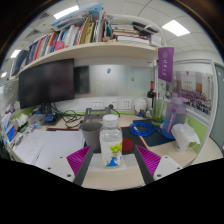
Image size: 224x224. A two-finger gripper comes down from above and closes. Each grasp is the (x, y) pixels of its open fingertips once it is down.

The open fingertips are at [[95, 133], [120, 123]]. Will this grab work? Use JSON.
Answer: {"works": true}

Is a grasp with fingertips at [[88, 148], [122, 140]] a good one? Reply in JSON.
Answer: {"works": false, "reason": "misses"}

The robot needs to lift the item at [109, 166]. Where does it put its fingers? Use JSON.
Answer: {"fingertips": [[98, 134], [121, 124]]}

